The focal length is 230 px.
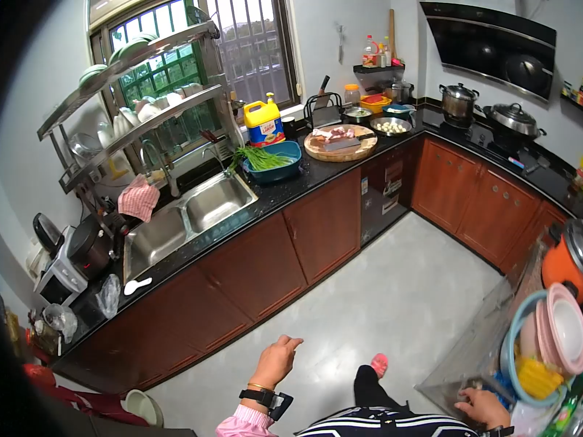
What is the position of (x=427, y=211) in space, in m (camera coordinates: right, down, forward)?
(1.026, -0.048, 1.478)

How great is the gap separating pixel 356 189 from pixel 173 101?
3.215ft

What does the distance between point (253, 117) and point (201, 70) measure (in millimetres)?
433

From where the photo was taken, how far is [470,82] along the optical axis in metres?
1.126

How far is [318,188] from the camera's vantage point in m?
0.998

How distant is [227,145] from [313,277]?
3.057 ft

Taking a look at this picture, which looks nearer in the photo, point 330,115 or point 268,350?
point 268,350

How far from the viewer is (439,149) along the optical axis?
3.782 feet

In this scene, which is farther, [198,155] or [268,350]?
[198,155]

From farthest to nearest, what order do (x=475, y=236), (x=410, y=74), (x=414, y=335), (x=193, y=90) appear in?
(x=410, y=74), (x=475, y=236), (x=414, y=335), (x=193, y=90)

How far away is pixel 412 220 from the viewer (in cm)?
161.0

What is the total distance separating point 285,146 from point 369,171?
46.4cm

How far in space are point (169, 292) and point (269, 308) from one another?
2.007 ft

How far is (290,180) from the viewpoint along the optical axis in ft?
3.301

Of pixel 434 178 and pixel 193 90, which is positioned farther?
pixel 434 178

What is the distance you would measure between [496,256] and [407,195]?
0.838m

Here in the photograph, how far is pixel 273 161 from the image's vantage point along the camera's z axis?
40.73 inches

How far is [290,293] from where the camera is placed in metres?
1.308

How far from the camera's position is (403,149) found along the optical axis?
1.164 m

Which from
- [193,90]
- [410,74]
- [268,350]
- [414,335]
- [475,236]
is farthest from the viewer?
[410,74]

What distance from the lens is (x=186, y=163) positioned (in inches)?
43.18

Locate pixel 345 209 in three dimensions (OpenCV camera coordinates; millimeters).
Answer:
(288, -48, 1183)

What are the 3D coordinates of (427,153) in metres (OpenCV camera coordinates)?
(0.894, -0.440, 1.254)
